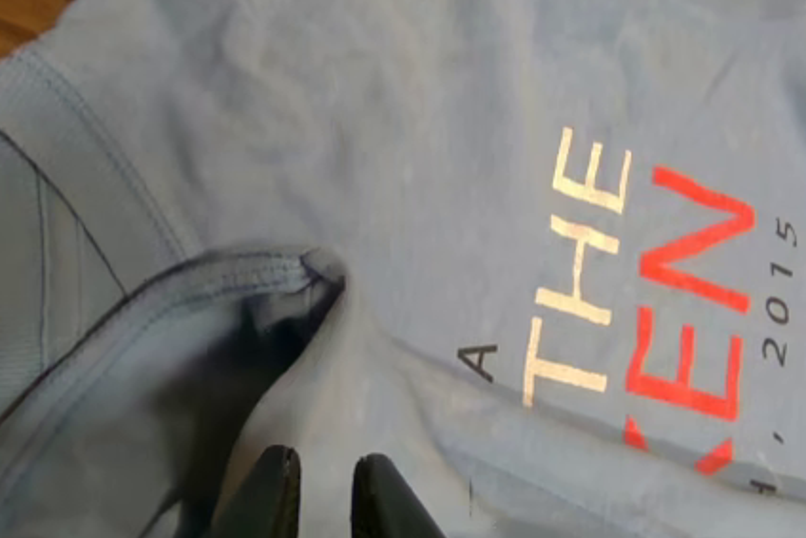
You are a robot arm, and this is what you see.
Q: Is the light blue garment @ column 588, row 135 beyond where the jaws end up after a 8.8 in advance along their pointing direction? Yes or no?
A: no
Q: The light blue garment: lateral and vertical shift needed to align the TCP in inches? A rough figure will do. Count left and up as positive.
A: [-4, 1]
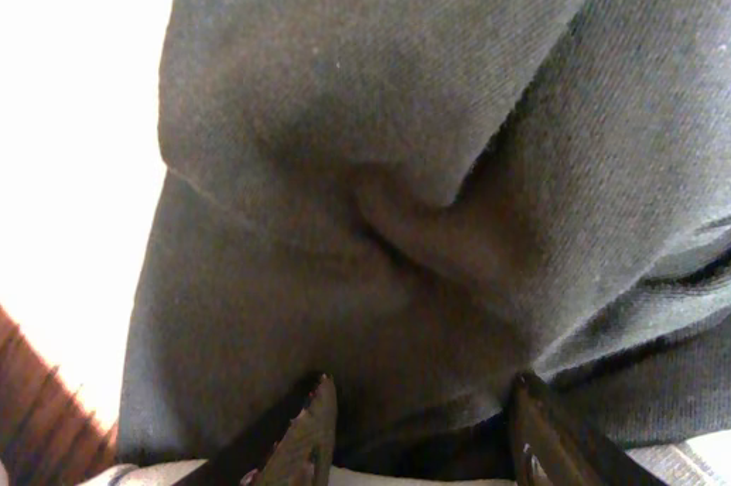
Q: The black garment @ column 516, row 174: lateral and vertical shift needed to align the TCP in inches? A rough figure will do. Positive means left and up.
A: [-1, 2]
